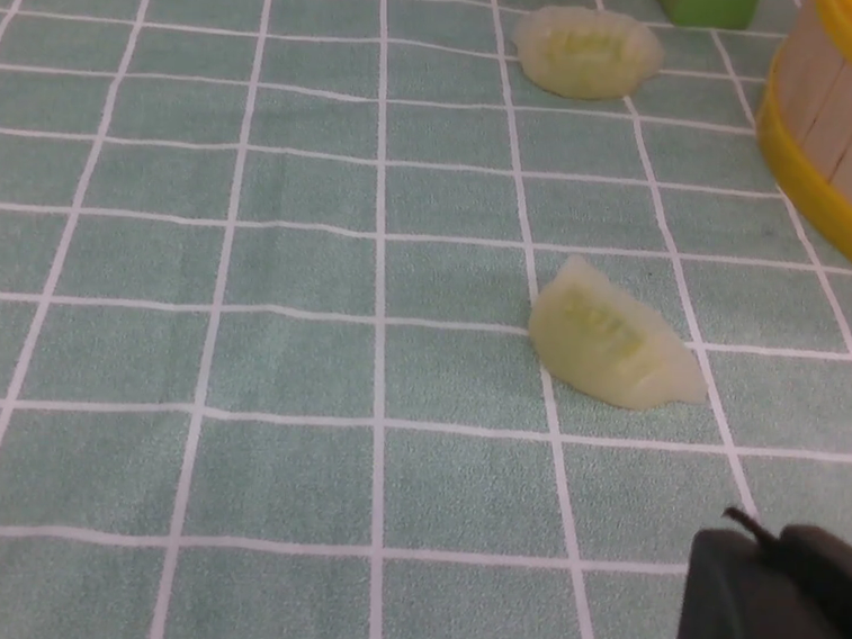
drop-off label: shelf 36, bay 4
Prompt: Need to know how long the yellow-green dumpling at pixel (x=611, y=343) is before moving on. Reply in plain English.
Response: That's around 5 cm.

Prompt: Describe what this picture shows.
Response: Two pale dumpling-shaped items with greenish middles lie on a green cloth with a white grid, with part of a yellow-rimmed object at the right, a bit of something green at the top and a dark gripper tip in the lower right corner.

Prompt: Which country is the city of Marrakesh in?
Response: Marrakesh is in Morocco.

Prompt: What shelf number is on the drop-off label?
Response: Shelf 36

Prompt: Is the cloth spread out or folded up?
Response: Spread out

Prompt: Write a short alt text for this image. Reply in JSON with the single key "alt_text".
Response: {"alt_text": "Pale dumpling-shaped pieces on a green cloth with white grid lines"}

